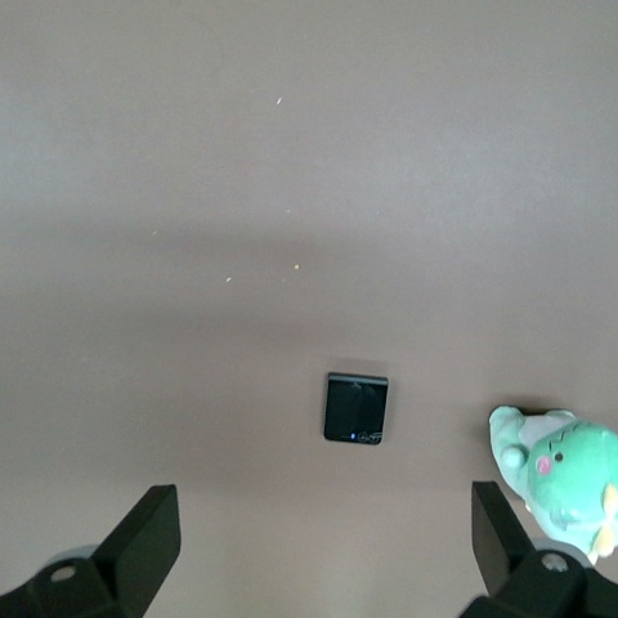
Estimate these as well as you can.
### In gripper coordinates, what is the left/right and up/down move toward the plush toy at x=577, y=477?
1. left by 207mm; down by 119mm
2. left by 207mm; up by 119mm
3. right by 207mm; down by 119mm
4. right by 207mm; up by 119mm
3

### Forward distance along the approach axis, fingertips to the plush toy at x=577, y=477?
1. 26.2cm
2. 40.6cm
1

